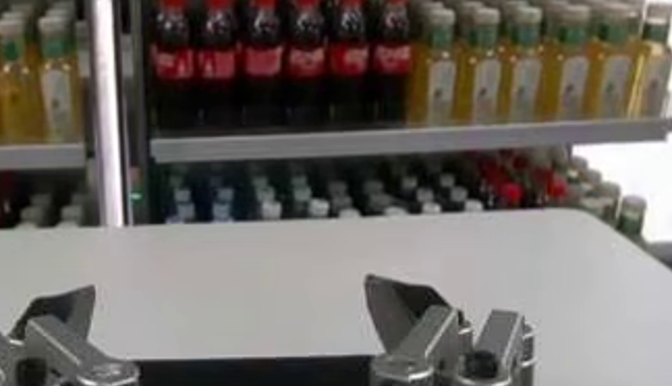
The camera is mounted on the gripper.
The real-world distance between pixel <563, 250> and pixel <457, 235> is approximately 8.7 cm.
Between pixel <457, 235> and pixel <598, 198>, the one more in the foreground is pixel <457, 235>.
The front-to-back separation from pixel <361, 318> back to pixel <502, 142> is 68.0 cm.
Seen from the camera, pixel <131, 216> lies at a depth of 104.4 cm.
